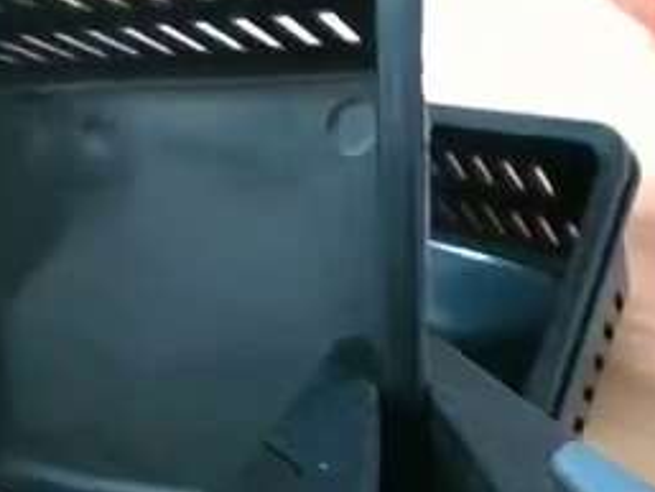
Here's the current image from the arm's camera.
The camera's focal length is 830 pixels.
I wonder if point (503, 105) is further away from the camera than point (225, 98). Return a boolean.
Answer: true
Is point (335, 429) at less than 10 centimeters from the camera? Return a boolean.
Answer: true
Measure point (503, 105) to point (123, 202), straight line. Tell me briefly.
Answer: Just about 11.5 centimeters.
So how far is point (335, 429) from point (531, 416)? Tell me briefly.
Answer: I'd say 1.9 centimeters.
